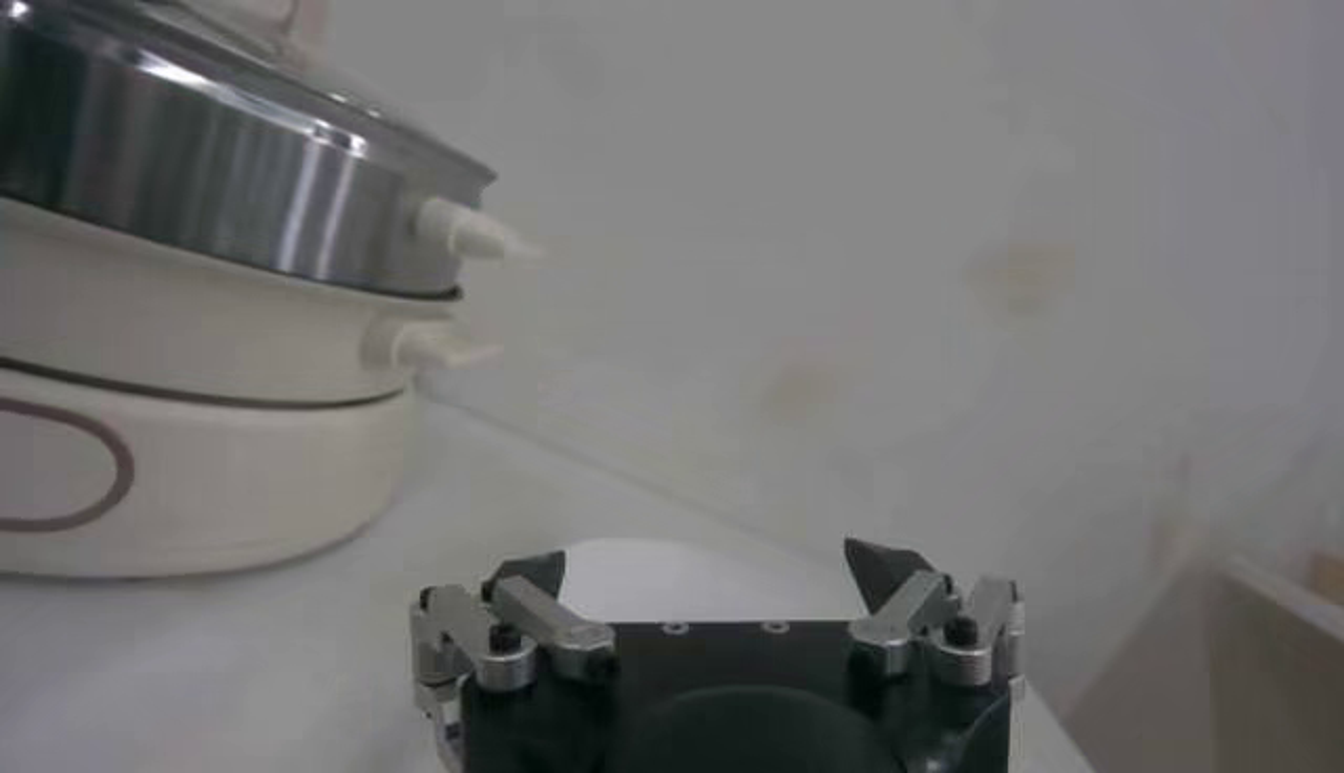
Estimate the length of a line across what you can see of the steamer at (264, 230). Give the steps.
True size ≈ 22.6 cm
Opposite edges: (264, 45), (264, 563)
Size in the image = 563 - 45 = 518 px
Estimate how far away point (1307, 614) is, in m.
0.533
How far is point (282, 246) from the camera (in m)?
0.274
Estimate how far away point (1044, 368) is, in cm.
63.4
